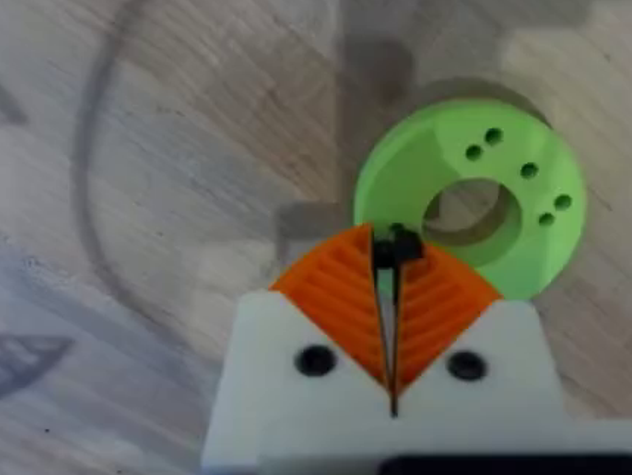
Any idea how far the point at (81, 241) is from the point at (494, 328) in centimetres?

16.6

How far is the point at (425, 134) from where the picture was taken in centimetres?

17.9

I need to know if the point at (311, 109) is closer than 50 cm to the camera.

Yes.

What's the camera's distance to the point at (271, 391) in centimetres?

13.2

